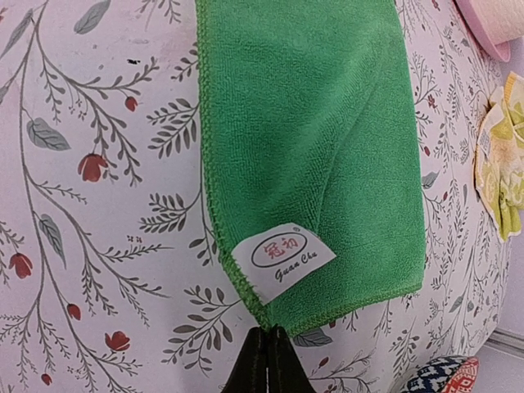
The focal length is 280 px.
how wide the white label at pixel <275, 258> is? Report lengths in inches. 1.4 in.
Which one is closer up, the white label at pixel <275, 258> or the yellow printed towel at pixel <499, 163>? The white label.
